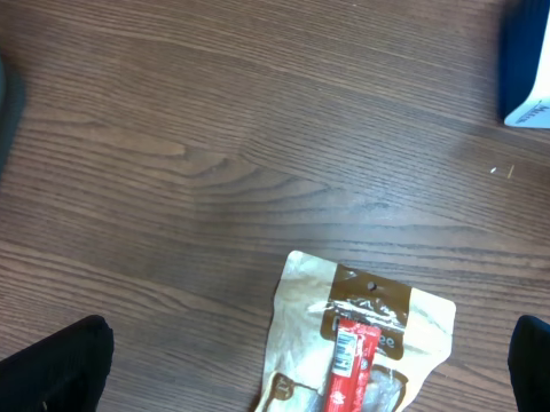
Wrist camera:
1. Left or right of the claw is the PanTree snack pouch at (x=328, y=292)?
Going by the photo, right.
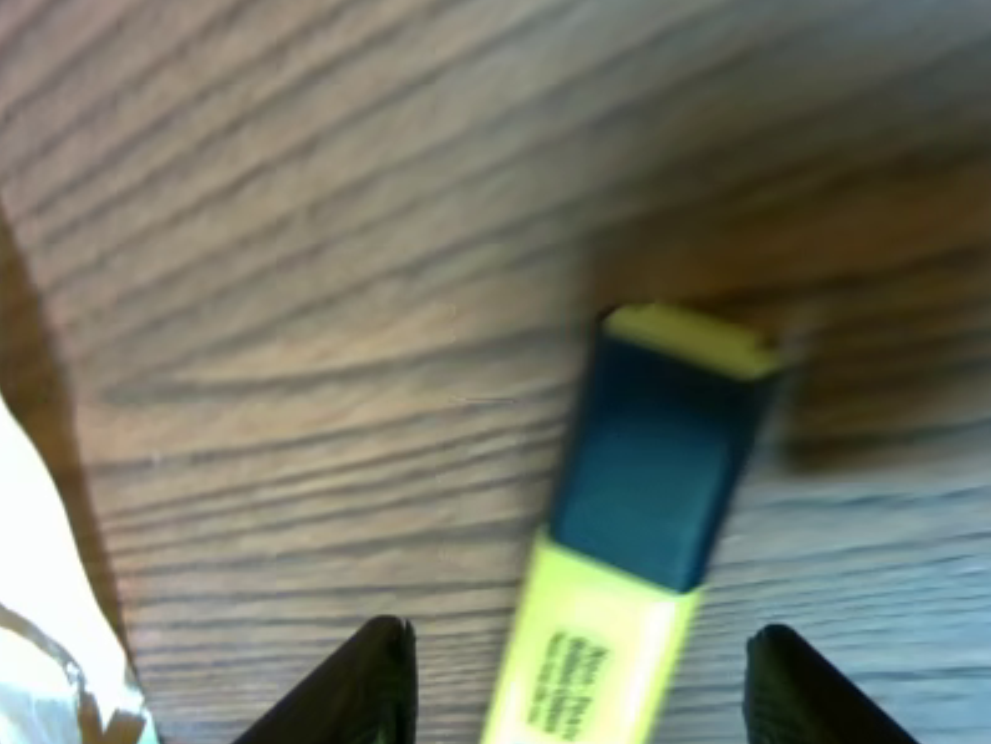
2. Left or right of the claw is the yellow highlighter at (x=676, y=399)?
Going by the photo, right.
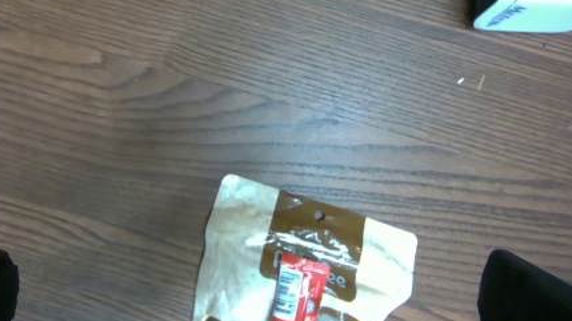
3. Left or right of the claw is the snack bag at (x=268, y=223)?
Going by the photo, right.
